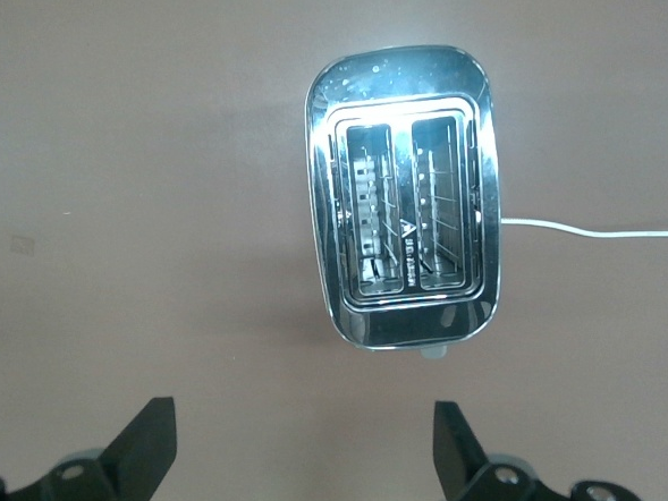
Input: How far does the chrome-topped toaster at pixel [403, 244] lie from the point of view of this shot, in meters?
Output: 0.364 metres.
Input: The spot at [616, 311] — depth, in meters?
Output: 0.559 metres.
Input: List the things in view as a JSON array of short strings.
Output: ["toaster", "white cord", "two dark gripper fingers", "plain light brown surface"]
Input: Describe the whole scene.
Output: A shiny two-slot toaster is seen from above on a plain, light brownish surface, with a white cord running off to the right. Two dark gripper fingers reach in from the bottom corners of the view.
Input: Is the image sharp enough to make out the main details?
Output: Yes, reasonably sharp.
